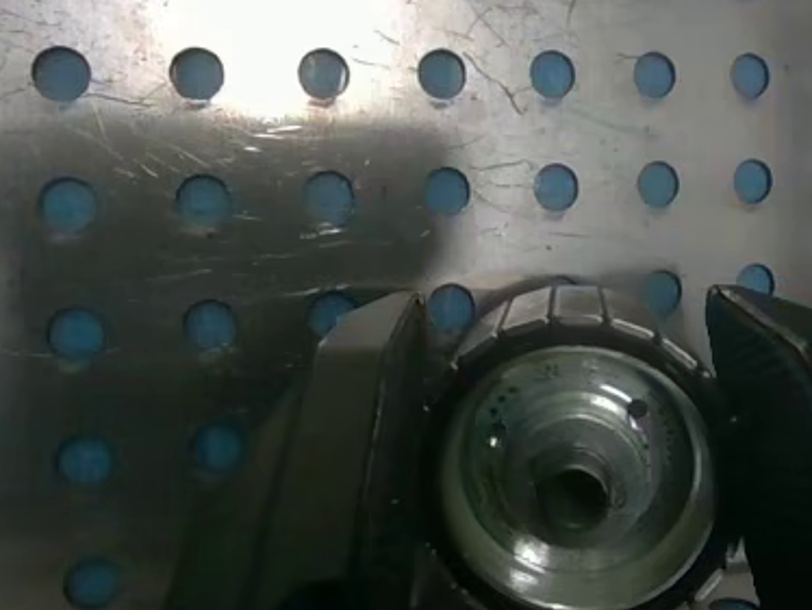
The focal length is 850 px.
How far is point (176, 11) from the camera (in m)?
0.107
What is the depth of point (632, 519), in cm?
9.2
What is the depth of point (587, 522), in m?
0.090
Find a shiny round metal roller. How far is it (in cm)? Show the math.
Location: (574, 446)
Edges: (426, 471), (717, 459)
Span in pixels = sqrt((717 - 426)**2 + (471 - 459)**2) = 291 px
True span ~ 3.2 cm
Distance from the camera = focal length * true span / span in pixels = 850 * 3.2 / 291 = 9.3 cm
